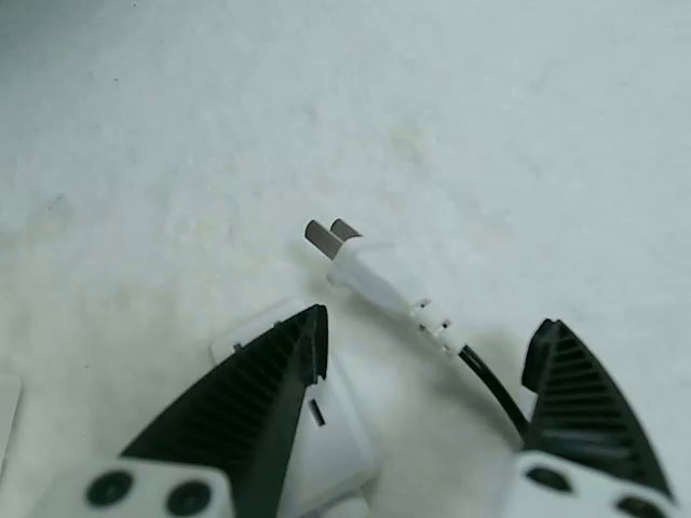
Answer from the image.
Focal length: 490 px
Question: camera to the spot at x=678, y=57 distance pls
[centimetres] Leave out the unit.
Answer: 15.1

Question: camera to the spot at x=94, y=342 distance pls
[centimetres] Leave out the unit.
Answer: 15.9

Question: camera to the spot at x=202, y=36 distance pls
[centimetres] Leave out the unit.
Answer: 19.6

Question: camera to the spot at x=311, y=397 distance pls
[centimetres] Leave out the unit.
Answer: 13.0

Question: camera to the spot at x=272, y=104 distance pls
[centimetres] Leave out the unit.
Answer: 17.7

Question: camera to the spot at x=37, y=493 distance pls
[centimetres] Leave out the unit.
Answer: 14.6

